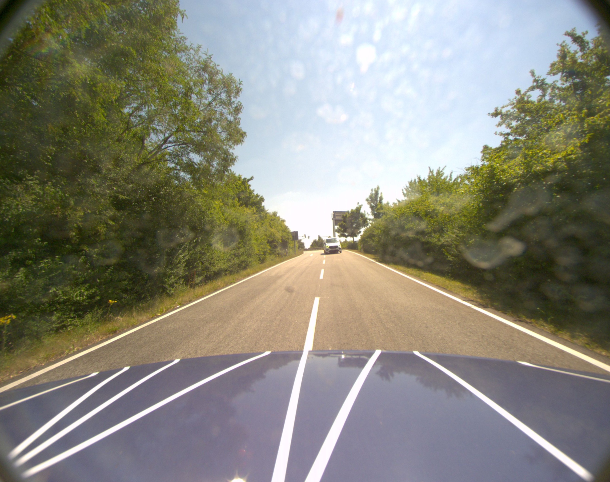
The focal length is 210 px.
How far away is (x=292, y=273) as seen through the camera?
1167 cm

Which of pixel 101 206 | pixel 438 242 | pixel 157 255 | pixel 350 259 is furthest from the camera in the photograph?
pixel 350 259

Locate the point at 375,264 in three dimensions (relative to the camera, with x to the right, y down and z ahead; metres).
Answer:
(4.24, 1.30, 13.04)

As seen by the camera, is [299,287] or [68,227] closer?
[68,227]

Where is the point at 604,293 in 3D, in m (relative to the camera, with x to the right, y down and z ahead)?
(6.50, 1.09, 4.67)

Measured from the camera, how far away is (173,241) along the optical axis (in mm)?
7530

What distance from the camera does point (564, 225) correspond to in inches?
179

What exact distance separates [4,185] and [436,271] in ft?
44.4

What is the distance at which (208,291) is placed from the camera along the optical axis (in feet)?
24.0

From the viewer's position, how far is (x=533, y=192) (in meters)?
4.51

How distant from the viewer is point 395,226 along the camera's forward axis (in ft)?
45.3

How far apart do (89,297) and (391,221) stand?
1506cm

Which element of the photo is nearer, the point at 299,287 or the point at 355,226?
the point at 299,287

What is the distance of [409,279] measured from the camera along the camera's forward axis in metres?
8.26

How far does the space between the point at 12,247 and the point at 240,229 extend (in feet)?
30.1

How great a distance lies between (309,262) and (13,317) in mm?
14618

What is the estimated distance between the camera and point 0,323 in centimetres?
375

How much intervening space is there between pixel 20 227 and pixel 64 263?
3.65 feet

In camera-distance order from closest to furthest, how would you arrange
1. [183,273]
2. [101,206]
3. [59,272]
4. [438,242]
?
[59,272] < [101,206] < [183,273] < [438,242]

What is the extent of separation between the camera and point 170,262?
24.5 feet

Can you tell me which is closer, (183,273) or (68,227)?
(68,227)

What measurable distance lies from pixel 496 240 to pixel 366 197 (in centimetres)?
2387

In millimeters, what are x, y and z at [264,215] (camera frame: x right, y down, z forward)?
(-4640, -3082, 23708)
